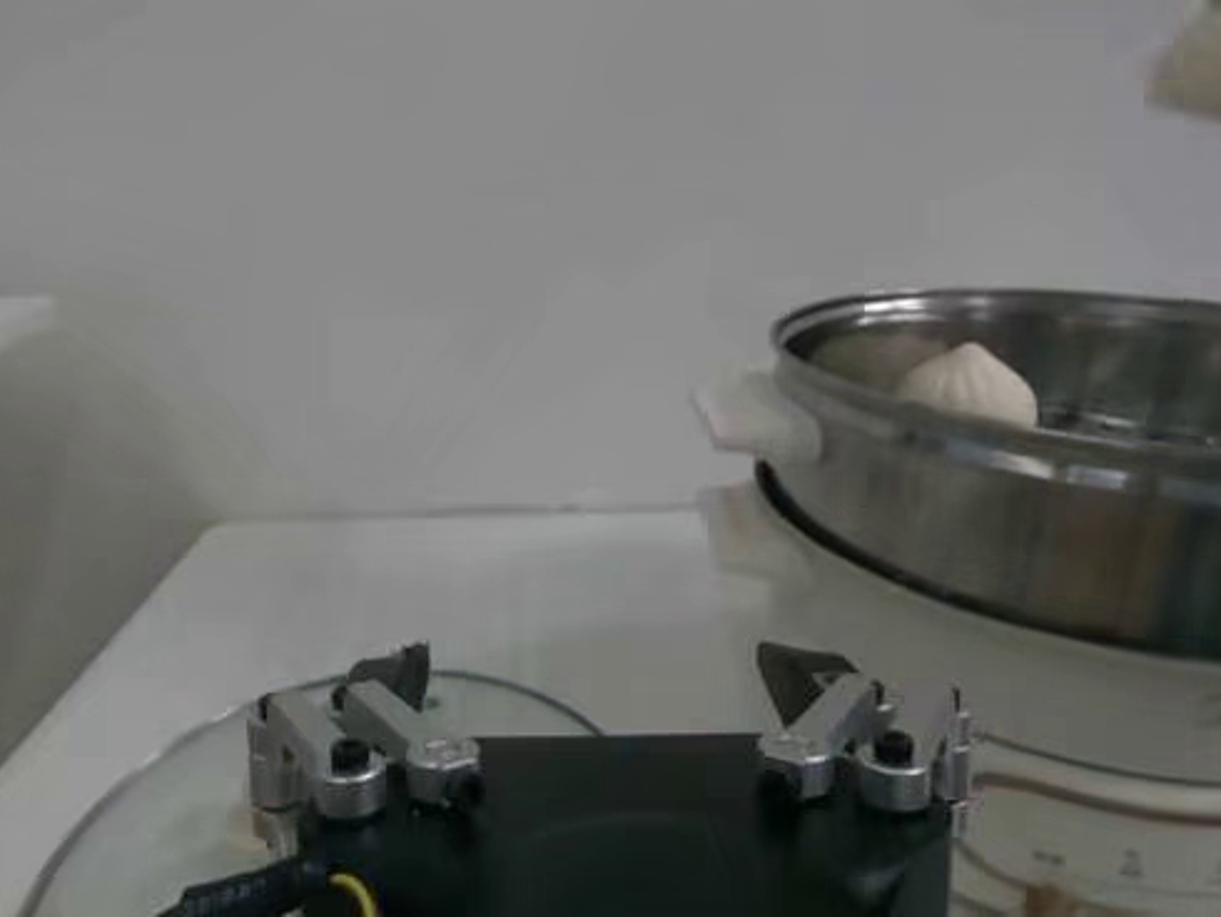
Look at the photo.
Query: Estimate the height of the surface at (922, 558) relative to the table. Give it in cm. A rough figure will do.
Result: 16 cm
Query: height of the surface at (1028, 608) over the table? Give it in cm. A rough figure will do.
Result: 16 cm
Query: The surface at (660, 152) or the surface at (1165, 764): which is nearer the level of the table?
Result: The surface at (1165, 764)
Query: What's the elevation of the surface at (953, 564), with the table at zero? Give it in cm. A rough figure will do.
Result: 16 cm
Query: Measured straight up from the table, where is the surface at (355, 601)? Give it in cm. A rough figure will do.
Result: 0 cm
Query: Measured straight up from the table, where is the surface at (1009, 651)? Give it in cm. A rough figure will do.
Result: 14 cm
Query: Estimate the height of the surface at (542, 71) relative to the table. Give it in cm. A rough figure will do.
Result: 36 cm
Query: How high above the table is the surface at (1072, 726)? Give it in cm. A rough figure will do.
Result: 11 cm
